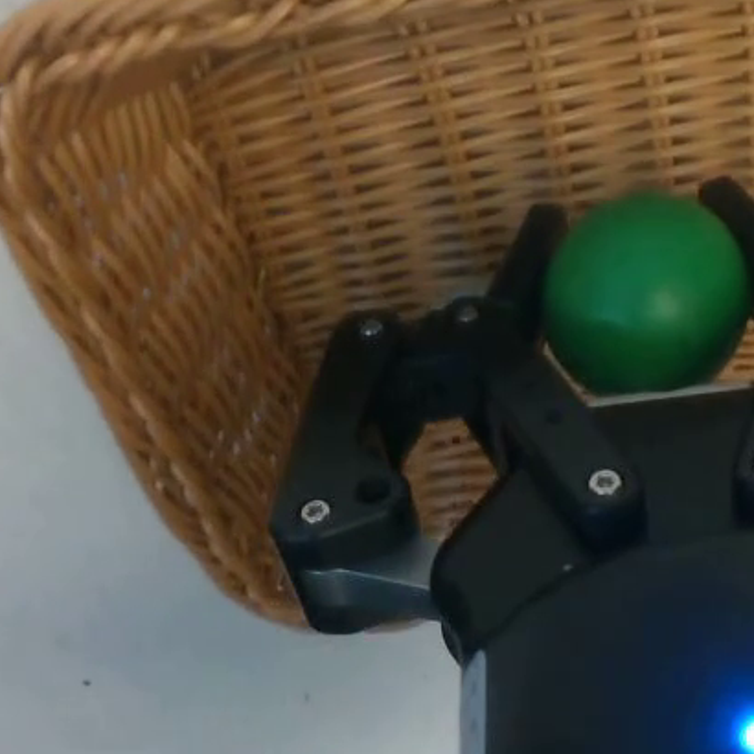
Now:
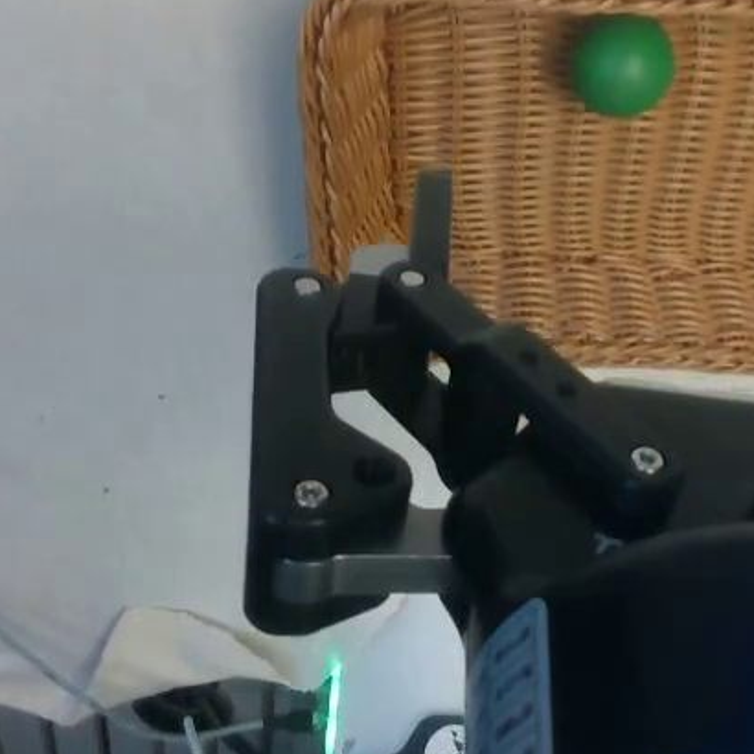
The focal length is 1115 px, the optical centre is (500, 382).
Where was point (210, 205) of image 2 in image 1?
[45, 423]
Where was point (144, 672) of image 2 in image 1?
out of view
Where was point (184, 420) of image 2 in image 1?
[128, 702]
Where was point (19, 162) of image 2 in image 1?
out of view
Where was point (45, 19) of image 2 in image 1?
out of view
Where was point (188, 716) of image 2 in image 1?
out of view
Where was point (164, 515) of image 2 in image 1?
out of view
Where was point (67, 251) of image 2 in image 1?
out of view
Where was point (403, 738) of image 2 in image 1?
out of view
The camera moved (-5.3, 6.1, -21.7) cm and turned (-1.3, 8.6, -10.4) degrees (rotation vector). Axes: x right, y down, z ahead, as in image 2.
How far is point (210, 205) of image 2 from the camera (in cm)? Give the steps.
Match in image 1: (45, 423)
Lens distortion: small
With the camera's turn undone = (45, 423) rotated by (1.3, -8.6, 10.4) degrees = (-161, 295)
Shift in x = -161 − 210 = -371 px
Pixels from centre = -161 − 500 = -661 px
Depth = (focal length × move right − pixels from centre × move ahead) / shift = (1115 × (-5.3) − (-661) × (-21.7)) / (-371) = (-5909.5 − 14343.7) / (-371) = -20253.2 / (-371) = 54.6 cm
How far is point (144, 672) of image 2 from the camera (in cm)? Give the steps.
Match in image 1: out of view, so can't triangulate
Depth by eye ≈ 77.3 cm
